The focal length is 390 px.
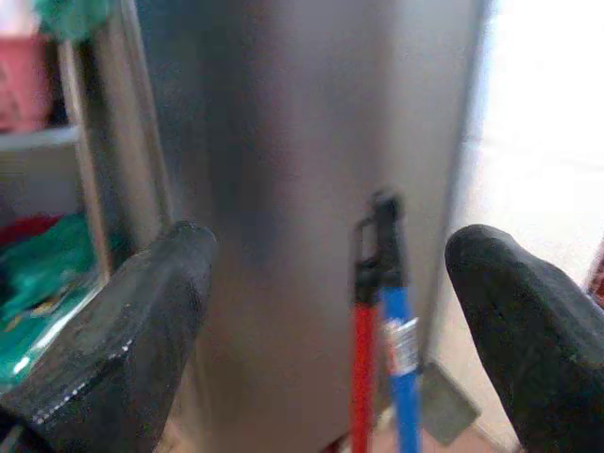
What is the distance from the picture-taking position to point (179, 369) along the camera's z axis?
7.8cm

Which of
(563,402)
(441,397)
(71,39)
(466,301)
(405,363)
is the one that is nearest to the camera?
(563,402)

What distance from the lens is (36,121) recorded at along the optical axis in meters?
0.57

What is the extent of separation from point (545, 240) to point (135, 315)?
0.87m

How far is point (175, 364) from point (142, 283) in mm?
18

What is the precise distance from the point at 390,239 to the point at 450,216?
676 mm

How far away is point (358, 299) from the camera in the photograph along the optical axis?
330 millimetres

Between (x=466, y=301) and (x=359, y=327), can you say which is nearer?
(x=466, y=301)

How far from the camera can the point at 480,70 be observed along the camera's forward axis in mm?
799

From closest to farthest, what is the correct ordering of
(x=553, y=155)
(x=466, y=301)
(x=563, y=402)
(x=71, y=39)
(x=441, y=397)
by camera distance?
1. (x=563, y=402)
2. (x=466, y=301)
3. (x=71, y=39)
4. (x=553, y=155)
5. (x=441, y=397)

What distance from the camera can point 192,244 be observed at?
0.288 ft

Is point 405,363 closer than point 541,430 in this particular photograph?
No

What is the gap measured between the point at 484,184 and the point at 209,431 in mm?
749

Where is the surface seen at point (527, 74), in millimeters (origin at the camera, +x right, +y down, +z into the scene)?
(428, -295, 731)

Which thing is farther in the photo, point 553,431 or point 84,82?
point 84,82

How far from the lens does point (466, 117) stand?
2.535 feet

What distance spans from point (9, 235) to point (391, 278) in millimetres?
922

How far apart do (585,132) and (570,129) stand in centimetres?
2.4

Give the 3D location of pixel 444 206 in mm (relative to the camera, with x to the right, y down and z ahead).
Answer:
(307, -46, 836)

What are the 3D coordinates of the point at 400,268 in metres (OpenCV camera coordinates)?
(0.076, 0.032, 0.301)

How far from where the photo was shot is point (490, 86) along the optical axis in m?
0.79

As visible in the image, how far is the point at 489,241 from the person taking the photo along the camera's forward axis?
0.09 meters

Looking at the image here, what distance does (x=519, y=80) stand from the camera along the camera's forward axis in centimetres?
74.5
